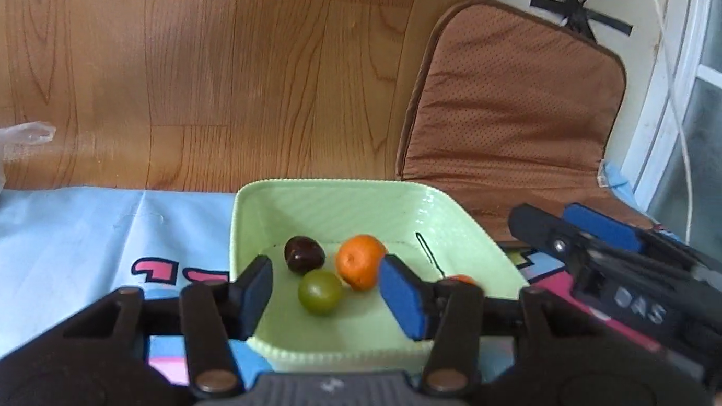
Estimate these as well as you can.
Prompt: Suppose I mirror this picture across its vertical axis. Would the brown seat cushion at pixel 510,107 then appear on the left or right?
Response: Left.

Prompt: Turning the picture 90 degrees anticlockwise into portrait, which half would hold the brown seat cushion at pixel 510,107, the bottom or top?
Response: Top.

